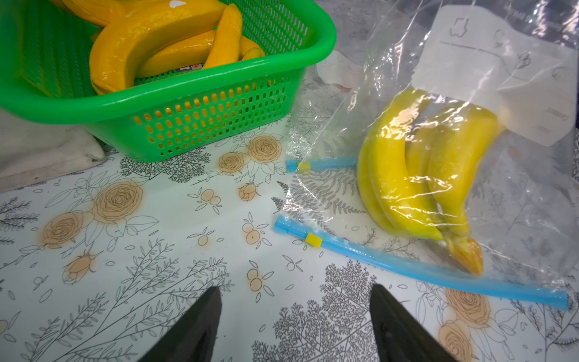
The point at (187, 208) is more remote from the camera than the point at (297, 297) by 3 cm.
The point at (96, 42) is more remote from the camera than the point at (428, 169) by 3 cm.
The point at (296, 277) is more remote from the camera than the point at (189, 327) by 10 cm.
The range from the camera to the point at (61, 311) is 14 cm.
